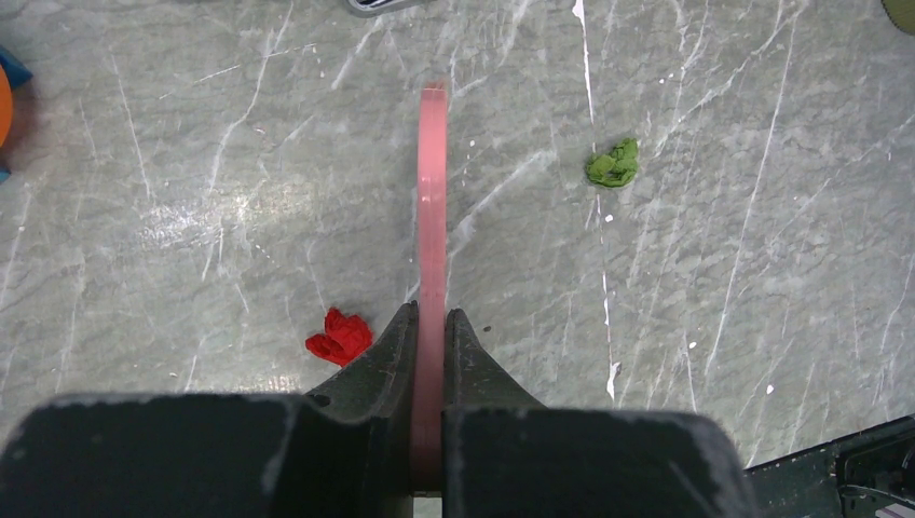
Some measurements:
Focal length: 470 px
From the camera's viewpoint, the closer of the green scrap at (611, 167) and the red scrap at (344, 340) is the red scrap.
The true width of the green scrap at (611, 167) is 40mm.
